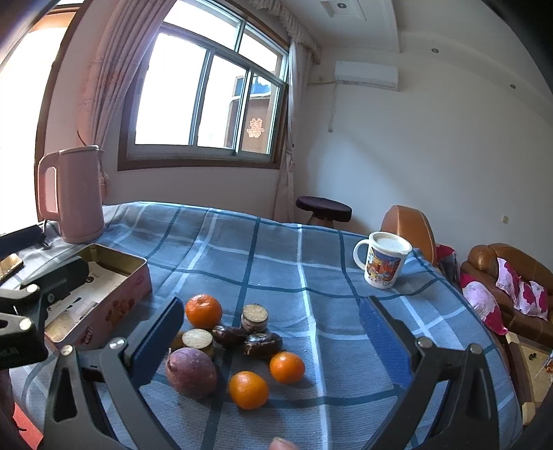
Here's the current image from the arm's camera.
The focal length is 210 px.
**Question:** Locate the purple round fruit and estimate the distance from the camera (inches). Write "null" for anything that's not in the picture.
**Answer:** (191,372), 5.5 in

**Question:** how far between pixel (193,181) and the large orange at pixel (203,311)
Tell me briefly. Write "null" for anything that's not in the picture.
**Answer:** Looks like 57.4 in.

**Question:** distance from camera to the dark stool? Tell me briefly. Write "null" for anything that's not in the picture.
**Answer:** 81.5 in from the camera.

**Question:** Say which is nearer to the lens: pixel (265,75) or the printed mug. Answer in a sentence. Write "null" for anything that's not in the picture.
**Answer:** That would be the printed mug.

